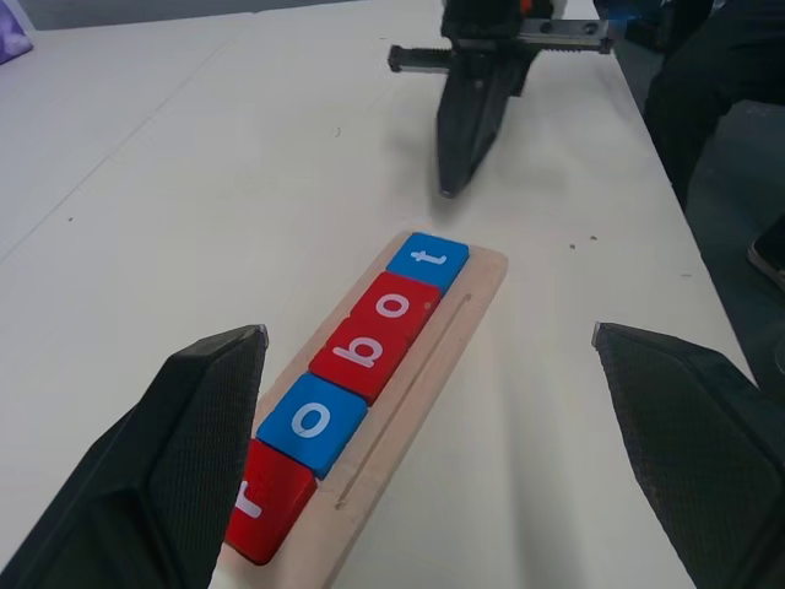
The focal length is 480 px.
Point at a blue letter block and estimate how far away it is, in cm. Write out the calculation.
Position in the image: (317, 416)
Endpoints: (289, 456), (335, 385)
Size in pixels = √((335 - 289)² + (456 - 385)²) = 85 px
Physical size ≈ 3.4 cm
Depth = focal length × physical size / size in pixels = 480 × 3.4 / 85 = 19.2 cm
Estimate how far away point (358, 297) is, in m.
0.245
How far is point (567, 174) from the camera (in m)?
0.304
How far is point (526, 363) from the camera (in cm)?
21.0
